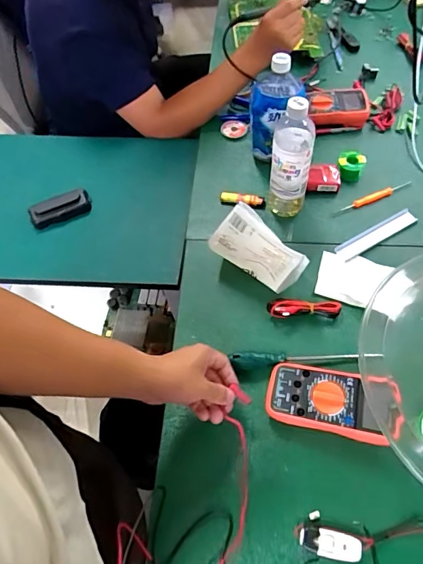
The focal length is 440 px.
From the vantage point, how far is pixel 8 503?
33.7cm

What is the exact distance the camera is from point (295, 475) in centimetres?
57.8

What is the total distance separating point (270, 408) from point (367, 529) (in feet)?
0.588

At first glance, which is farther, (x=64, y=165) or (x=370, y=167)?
(x=64, y=165)

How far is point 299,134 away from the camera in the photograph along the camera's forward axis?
0.669 meters

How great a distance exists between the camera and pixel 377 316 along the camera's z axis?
2.137 feet

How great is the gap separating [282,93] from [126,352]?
562 mm

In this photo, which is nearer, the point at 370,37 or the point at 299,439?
the point at 299,439

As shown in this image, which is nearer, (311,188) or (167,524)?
(167,524)

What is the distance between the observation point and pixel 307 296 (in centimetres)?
69.4

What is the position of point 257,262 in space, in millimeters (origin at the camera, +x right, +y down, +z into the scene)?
(72, -31, 671)

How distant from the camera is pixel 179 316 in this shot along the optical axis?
0.689m

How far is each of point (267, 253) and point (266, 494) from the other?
32.1 cm

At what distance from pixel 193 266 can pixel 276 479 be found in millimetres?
339

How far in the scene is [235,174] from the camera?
835mm

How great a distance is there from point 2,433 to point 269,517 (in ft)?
1.129

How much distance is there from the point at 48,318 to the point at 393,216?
1.940 ft

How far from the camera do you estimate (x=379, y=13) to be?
108.2 cm

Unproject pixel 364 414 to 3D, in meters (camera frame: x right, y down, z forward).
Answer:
(0.199, 0.170, 0.563)

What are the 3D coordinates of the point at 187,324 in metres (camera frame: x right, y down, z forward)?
(-0.036, 0.065, 0.684)

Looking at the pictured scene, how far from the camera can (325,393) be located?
58.2 cm

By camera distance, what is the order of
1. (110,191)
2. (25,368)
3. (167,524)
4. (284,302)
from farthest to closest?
1. (110,191)
2. (284,302)
3. (167,524)
4. (25,368)

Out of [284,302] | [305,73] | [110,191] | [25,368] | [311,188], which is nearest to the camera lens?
[25,368]
